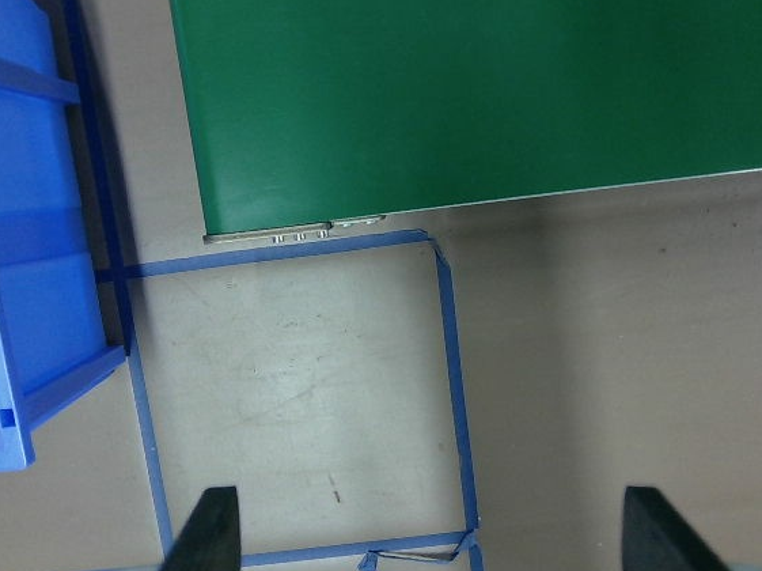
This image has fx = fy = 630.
Query: How should I move, left or right, to get my gripper in line with the blue bin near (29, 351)?
Result: left
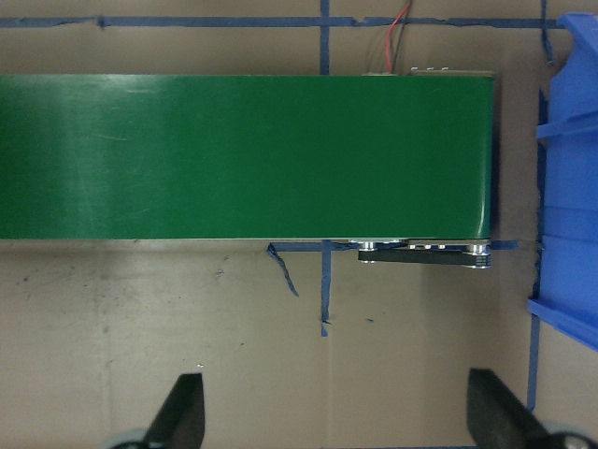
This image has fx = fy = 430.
Query: How should I move, left or right, to get my gripper in line with the blue bin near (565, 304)?
Result: right
